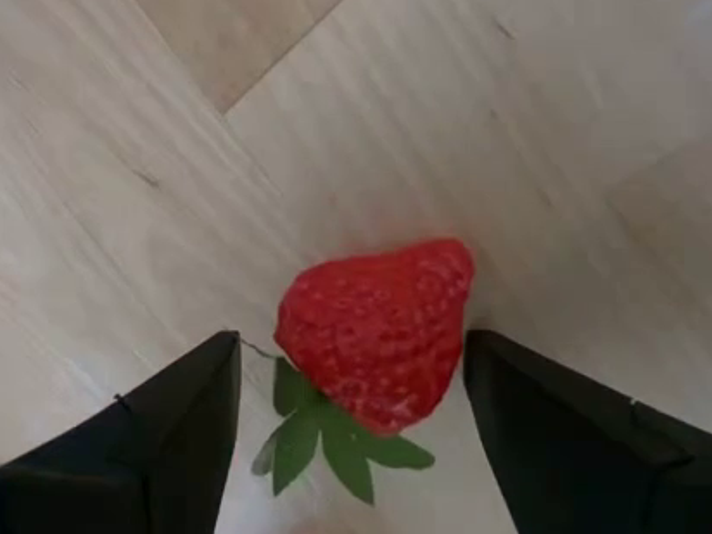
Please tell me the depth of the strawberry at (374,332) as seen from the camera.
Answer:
0.087 m
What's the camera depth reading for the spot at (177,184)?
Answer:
0.107 m
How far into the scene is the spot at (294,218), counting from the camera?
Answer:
0.103 m
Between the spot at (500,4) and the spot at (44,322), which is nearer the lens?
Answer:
the spot at (500,4)
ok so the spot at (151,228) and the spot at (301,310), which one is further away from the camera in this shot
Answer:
the spot at (151,228)
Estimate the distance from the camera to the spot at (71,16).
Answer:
0.100 m
